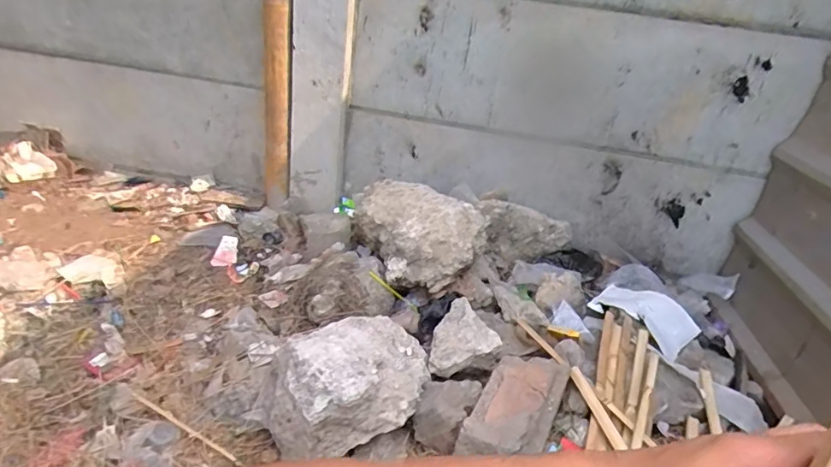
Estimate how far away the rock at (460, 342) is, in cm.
118.3
